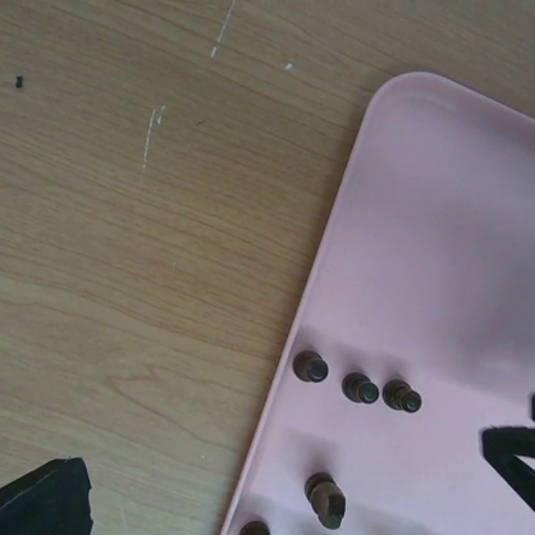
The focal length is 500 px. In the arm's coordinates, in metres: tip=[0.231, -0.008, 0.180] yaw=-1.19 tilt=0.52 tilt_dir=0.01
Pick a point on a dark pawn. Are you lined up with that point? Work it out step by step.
Dark pawn: at (357, 387)
Spot straight below the gripper: (256, 390)
Gap right in the image: about 0.049 m
Gap up in the image: about 0.003 m
Image right, in the arm's axes = (cos(yaw), sin(yaw)) = (cos(-1.19), sin(-1.19)) = (0.372, -0.928)
Image up, in the arm's axes = (-sin(yaw), cos(yaw)) = (0.928, 0.372)
Move = gap right * image right + gap up * image up = 0.049 * (0.372, -0.928) + 0.003 * (0.928, 0.372) = (0.021, -0.044) m
New position = tip + move = (0.231, -0.008) + (0.021, -0.044) = (0.252, -0.052) m
Distance to move = sqrt(0.021^2 + (-0.044)^2) = 0.049 m
Lined up (within 0.02 m)? 0.049 >= 0.02, so no
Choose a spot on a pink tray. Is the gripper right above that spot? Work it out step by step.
Pink tray: at (478, 269)
Spot straight below the gripper: (256, 390)
Gap right in the image: about 0.124 m
Gap up in the image: about 0.066 m
Image right, in the arm's axes = (cos(yaw), sin(yaw)) = (cos(-1.19), sin(-1.19)) = (0.372, -0.928)
Image up, in the arm's axes = (-sin(yaw), cos(yaw)) = (0.928, 0.372)
Move = gap right * image right + gap up * image up = 0.124 * (0.372, -0.928) + 0.066 * (0.928, 0.372) = (0.107, -0.091) m
New position = tip + move = (0.231, -0.008) + (0.107, -0.091) = (0.338, -0.099) m
Distance to move = sqrt(0.107^2 + (-0.091)^2) = 0.140 m
Lined up (within 0.02 m)? 0.140 >= 0.02, so no
